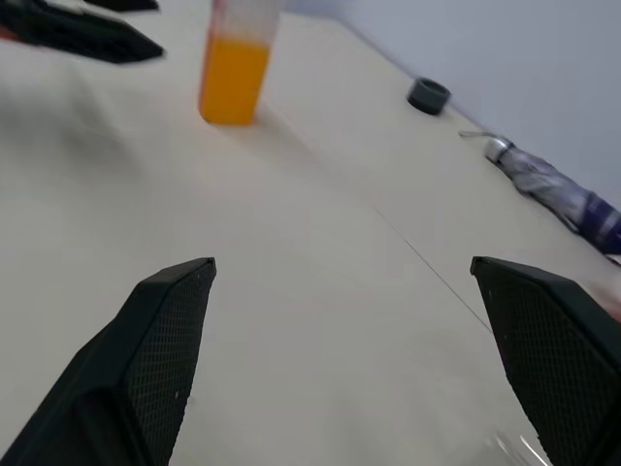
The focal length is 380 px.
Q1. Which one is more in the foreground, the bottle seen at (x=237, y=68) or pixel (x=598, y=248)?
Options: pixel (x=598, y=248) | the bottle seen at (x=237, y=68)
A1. the bottle seen at (x=237, y=68)

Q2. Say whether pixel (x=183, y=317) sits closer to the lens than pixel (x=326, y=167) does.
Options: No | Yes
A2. Yes

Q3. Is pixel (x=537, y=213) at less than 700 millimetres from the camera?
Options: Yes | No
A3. Yes

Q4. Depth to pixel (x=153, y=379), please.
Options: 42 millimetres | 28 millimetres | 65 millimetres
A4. 65 millimetres

